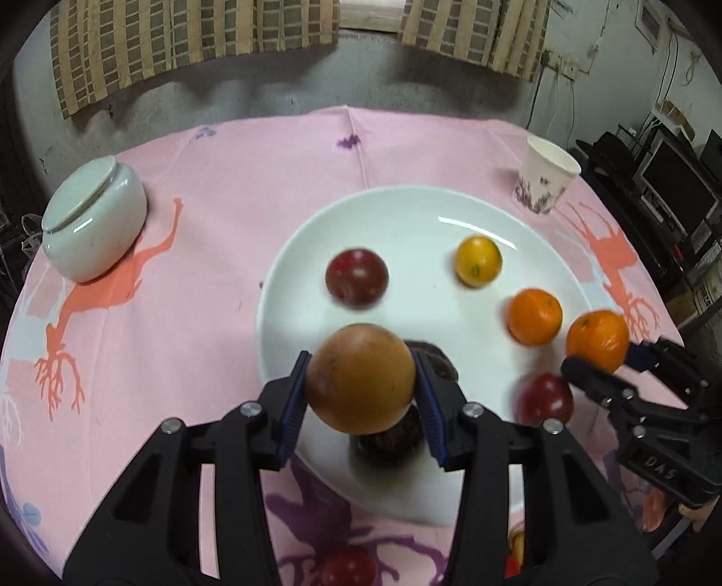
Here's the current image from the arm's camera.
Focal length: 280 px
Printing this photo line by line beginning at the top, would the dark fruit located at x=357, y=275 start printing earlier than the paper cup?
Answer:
No.
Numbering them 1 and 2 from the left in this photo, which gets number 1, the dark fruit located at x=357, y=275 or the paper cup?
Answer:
The dark fruit.
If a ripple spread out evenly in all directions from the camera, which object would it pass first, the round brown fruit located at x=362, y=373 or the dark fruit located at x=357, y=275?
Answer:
The round brown fruit.
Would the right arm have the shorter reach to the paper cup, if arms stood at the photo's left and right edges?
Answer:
Yes.
